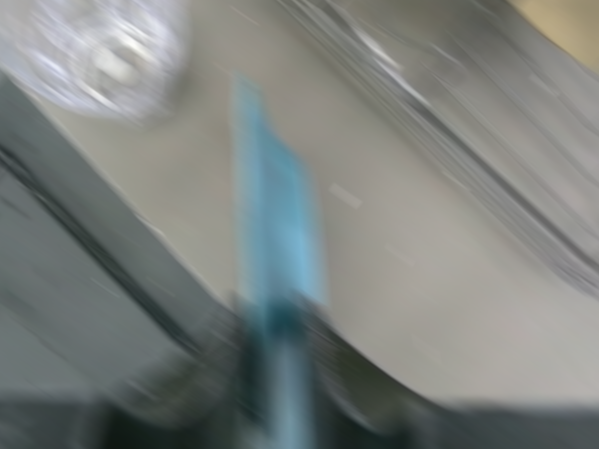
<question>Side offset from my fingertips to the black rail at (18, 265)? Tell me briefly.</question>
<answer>Roughly 17.0 cm to the left.</answer>
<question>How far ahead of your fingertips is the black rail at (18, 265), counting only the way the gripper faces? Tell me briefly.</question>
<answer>9.9 cm or so.</answer>
